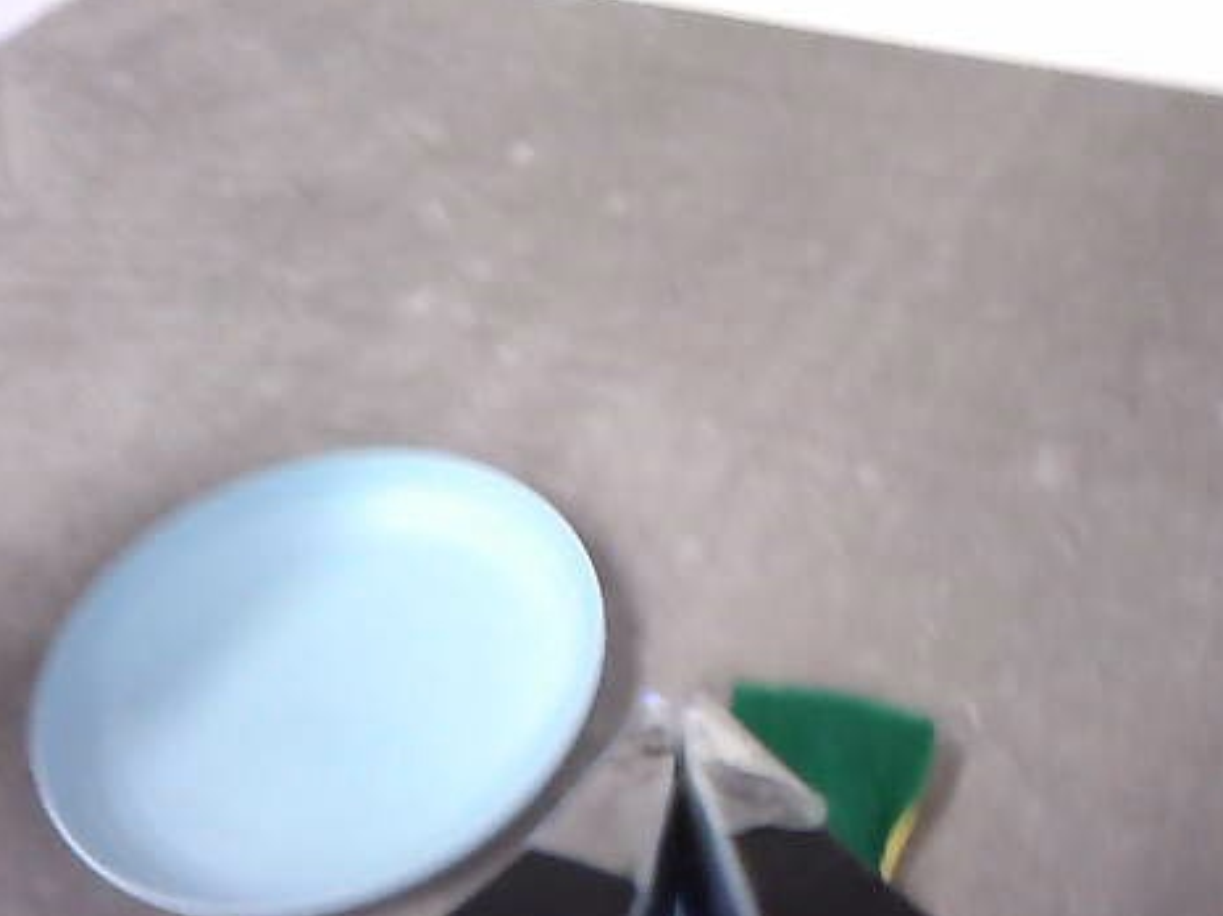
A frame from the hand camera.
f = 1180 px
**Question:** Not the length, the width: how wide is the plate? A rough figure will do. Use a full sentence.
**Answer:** From the image, the width of the plate is estimated at 20 centimeters.

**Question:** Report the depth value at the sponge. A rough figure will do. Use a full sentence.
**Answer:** The sponge is at a depth of 38 centimeters.

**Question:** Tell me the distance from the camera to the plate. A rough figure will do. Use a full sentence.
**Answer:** Seen from the camera, the plate lies at a depth of 44 centimeters.

